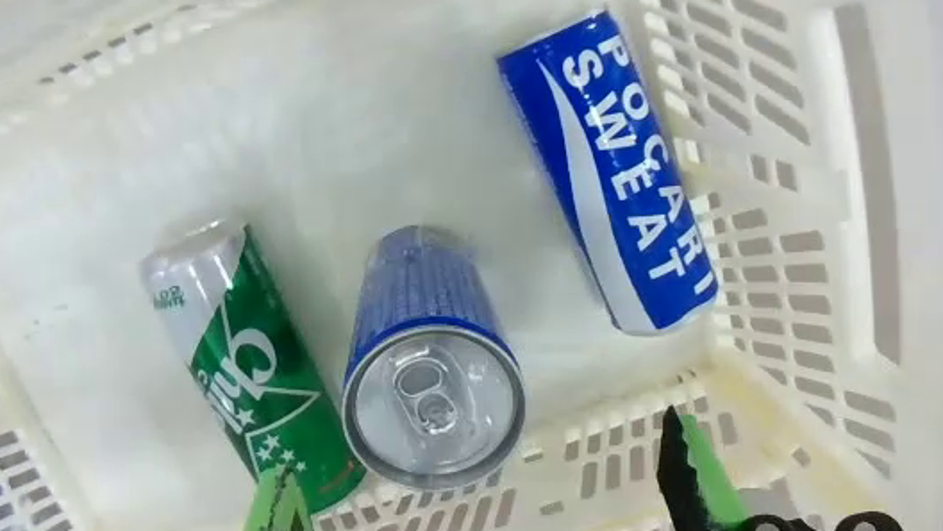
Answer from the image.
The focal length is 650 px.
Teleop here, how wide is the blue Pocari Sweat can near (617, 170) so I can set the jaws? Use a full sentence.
A grasp on the blue Pocari Sweat can near (617, 170) requires a jaw opening of about 48 mm.
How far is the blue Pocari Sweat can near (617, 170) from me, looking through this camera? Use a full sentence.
In this image, the depth of the blue Pocari Sweat can near (617, 170) is roughly 239 mm.
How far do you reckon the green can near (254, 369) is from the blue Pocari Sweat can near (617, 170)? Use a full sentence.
The blue Pocari Sweat can near (617, 170) lies at a distance from the green can near (254, 369) of about 166 mm.
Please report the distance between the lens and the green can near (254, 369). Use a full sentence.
The green can near (254, 369) has a depth from the camera of 259 mm.
